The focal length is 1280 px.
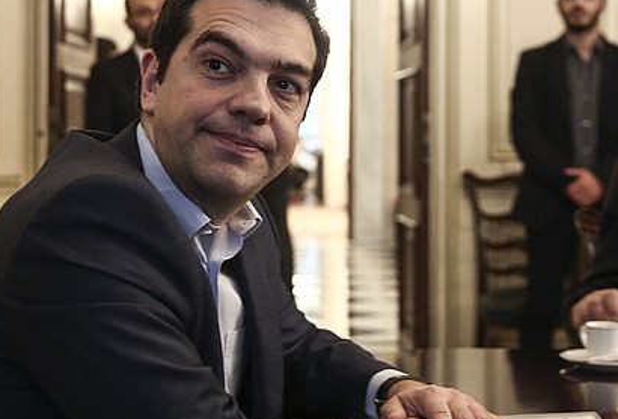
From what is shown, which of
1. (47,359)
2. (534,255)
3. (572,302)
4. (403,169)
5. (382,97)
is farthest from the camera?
(382,97)

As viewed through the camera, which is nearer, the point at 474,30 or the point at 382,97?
the point at 474,30

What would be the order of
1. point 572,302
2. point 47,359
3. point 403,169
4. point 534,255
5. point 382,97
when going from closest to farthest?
point 47,359
point 572,302
point 534,255
point 403,169
point 382,97

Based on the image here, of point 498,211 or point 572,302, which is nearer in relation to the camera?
point 572,302

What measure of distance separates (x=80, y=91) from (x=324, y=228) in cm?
876

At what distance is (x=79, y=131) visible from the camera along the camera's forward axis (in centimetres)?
154

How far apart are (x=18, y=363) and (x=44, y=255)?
13 cm

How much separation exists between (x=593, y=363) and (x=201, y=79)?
0.90 metres

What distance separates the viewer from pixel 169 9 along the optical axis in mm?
1530

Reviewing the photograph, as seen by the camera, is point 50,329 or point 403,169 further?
point 403,169

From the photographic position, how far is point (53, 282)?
4.17 ft

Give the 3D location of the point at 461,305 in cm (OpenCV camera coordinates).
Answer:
(67, 42, 563)

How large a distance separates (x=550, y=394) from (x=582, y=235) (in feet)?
3.43

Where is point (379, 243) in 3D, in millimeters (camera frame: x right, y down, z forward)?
(649, 312, 11915)

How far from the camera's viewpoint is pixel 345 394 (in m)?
1.75

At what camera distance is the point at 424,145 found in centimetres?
540

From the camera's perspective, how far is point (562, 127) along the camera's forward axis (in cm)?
517

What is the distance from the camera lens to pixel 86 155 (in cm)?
144

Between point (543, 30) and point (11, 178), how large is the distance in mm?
2402

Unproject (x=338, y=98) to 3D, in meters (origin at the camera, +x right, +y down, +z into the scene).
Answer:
(0.41, -1.56, 17.91)

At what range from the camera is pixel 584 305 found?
2272mm

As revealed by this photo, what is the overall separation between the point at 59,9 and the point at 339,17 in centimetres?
1275

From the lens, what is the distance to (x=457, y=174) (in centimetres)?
559
